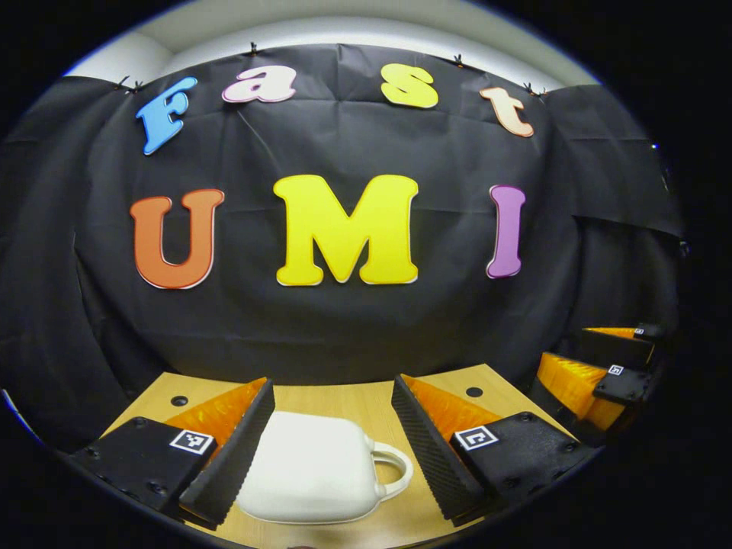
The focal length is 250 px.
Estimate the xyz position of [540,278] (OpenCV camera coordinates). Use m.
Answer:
(0.596, 0.013, 0.662)

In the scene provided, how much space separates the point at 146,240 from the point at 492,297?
1019 mm

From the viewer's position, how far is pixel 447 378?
645 millimetres

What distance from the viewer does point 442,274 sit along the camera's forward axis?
0.607 meters

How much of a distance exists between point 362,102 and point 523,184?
556 millimetres

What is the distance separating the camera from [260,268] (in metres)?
0.535

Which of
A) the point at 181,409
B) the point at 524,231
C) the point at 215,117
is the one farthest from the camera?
the point at 524,231

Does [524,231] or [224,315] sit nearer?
[224,315]

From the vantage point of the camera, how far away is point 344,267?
0.564 m

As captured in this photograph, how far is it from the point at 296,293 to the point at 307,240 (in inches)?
5.78

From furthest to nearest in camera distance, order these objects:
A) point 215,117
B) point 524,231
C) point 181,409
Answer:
1. point 524,231
2. point 215,117
3. point 181,409

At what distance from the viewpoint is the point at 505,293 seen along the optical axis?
654 mm

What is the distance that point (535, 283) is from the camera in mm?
664

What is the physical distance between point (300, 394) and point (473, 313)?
0.548 meters

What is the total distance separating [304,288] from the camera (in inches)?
21.97

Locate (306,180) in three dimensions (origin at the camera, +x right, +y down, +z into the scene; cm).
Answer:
(-13.7, -25.6, 52.3)

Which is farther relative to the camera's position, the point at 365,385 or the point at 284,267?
the point at 365,385

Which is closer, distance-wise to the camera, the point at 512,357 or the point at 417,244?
the point at 417,244

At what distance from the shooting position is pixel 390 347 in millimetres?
623

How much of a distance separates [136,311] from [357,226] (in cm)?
70.8

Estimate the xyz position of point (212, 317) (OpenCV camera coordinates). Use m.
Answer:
(-0.395, 0.128, 0.526)

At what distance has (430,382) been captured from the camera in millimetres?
629

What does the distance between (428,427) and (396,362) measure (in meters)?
0.599
